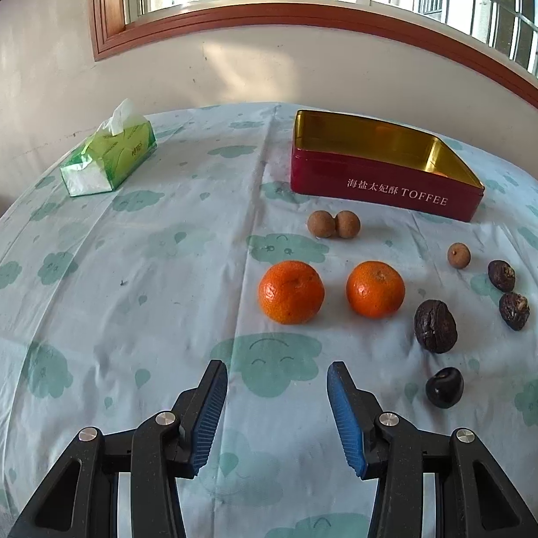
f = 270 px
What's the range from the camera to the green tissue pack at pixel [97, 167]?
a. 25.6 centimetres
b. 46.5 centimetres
a. 25.6 centimetres

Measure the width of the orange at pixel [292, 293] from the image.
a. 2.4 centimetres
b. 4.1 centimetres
b. 4.1 centimetres

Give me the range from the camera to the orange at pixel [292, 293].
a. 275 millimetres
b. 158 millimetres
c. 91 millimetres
b. 158 millimetres

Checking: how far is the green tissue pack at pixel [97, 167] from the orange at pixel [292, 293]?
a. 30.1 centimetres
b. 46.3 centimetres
a. 30.1 centimetres

